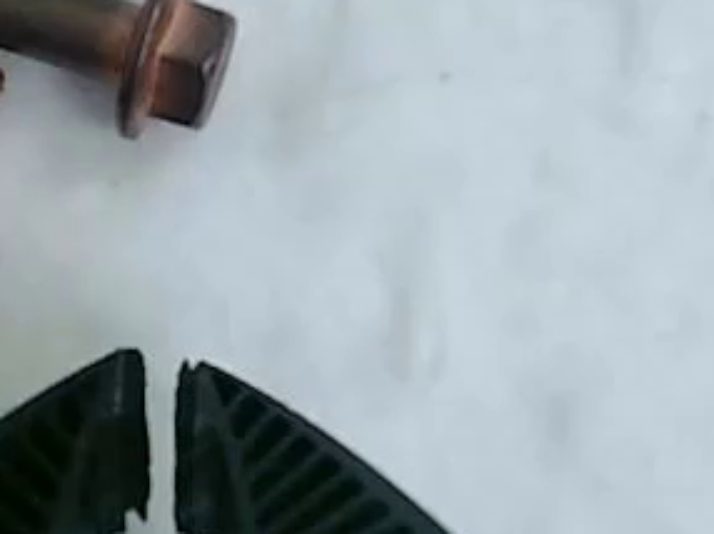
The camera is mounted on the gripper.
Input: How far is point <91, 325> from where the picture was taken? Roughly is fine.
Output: 13 cm
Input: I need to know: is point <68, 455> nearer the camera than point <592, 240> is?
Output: yes
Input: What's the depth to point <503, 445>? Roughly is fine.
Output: 14 cm
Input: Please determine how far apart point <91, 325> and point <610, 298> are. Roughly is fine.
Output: 6 cm
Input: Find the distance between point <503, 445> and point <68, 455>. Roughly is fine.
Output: 5 cm
